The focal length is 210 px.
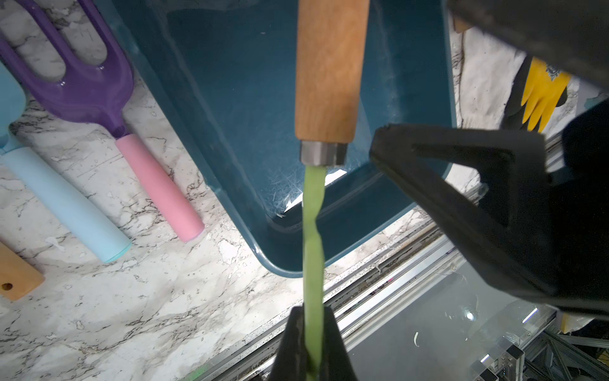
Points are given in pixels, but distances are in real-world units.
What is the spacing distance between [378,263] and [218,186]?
285 millimetres

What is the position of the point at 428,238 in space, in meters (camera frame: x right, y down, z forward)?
(0.214, 0.073, 0.377)

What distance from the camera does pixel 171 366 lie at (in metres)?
0.27

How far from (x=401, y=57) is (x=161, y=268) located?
0.35 m

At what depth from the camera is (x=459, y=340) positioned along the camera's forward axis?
0.50 metres

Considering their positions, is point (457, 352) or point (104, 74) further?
point (457, 352)

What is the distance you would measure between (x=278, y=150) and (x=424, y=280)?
1.155 ft

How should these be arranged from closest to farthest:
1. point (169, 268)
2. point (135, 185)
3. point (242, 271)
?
1. point (135, 185)
2. point (169, 268)
3. point (242, 271)

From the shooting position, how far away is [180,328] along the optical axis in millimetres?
257

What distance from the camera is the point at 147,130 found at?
7.73 inches

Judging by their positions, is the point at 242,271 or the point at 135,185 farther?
the point at 242,271

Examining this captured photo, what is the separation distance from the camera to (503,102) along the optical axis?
0.35 m

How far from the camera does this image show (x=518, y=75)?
0.35m

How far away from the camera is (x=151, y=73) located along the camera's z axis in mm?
131

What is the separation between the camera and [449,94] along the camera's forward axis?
224 mm

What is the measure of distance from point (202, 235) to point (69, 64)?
16.8cm

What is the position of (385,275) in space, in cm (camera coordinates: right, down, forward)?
(13.0, 12.8, 35.8)

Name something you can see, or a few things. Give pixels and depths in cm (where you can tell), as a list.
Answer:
- storage box (231, 99): 20.9 cm
- plain wooden handle (16, 278)
- purple fork (85, 85): 16.8 cm
- light blue handle (66, 204): 17.5 cm
